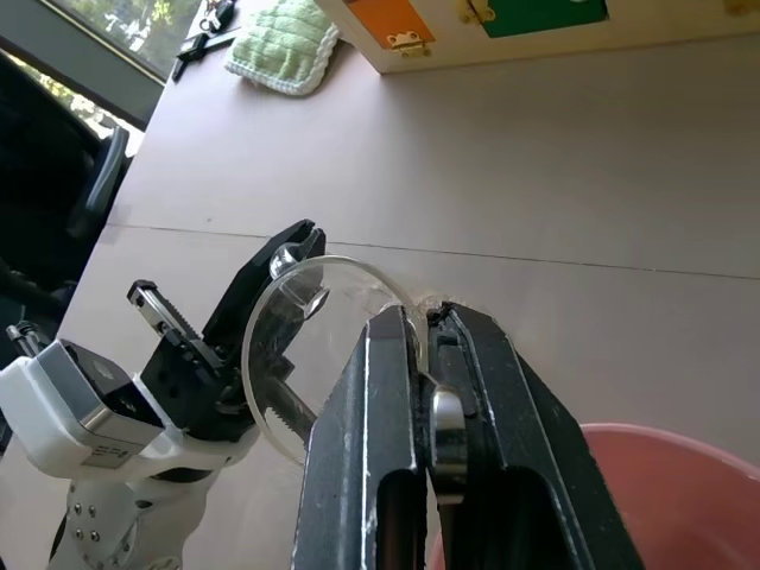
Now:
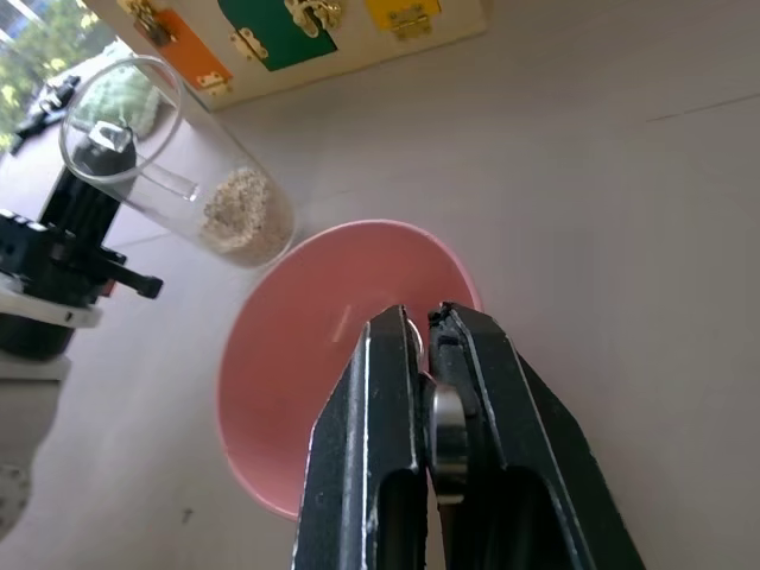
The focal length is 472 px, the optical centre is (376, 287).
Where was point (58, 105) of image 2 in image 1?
[217, 26]
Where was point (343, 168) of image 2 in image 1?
[585, 204]
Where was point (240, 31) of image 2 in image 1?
out of view
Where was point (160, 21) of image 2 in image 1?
out of view
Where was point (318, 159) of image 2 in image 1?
[546, 179]
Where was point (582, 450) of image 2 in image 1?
on the gripper
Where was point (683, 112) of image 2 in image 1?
out of view
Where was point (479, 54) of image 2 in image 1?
out of view
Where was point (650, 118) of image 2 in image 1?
out of view
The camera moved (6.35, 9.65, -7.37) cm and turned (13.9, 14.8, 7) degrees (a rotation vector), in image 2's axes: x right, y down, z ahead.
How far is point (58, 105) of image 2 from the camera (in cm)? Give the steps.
Match in image 1: (217, 26)
Lens distortion: small
With the camera's turn undone = (217, 26) rotated by (-13.9, -14.8, -7) degrees = (63, 165)
Disparity in y = 165 - 105 = 60 px
Pixels from centre = 165 - 287 = -122 px
Depth = (focal length * move down - pixels from centre * move ahead) / disparity = (472 * 9.65 - (-122) * (-7.37)) / 60 = (4554.8 - 899.14) / 60 = 3655.66 / 60 = 60.9 cm
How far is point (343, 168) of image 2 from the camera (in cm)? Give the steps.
Match in image 1: (585, 204)
Lens distortion: small
With the camera's turn undone = (585, 204) rotated by (-13.9, -14.8, -7) degrees = (445, 306)
Disparity in y = 306 - 168 = 138 px
Pixels from centre = 306 - 287 = 19 px
Depth = (focal length * move down - pixels from centre * move ahead) / disparity = (472 * 9.65 - 19 * (-7.37)) / 138 = (4554.8 - (-140.03)) / 138 = 4694.83 / 138 = 34.0 cm
